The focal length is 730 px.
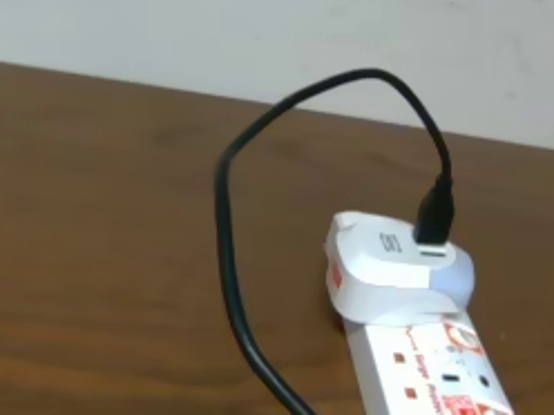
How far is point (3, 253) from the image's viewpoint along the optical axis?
1.243ft

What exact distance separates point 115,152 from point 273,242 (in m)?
0.136

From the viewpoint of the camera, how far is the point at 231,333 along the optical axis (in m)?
0.356

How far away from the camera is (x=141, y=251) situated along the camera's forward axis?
403 mm

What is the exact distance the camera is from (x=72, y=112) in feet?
1.768

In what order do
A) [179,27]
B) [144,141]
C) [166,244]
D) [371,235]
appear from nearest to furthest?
[371,235] < [166,244] < [144,141] < [179,27]

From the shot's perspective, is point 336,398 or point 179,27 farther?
point 179,27

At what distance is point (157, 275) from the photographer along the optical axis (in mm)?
387

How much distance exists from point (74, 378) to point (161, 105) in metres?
0.304

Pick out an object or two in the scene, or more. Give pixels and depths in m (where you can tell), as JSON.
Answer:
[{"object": "white adapter", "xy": [392, 259], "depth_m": 0.351}, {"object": "black cable", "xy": [228, 273]}]

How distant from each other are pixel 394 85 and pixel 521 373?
0.963 ft

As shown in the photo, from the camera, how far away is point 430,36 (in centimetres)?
59.9

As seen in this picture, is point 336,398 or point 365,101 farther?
point 365,101

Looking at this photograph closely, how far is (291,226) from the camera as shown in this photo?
1.497ft

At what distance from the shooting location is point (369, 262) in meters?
0.349

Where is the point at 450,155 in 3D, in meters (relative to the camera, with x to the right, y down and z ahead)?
(0.143, -0.043, 0.600)

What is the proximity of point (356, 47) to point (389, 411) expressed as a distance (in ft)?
1.221

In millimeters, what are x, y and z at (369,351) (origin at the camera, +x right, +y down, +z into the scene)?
(42, 66, 331)
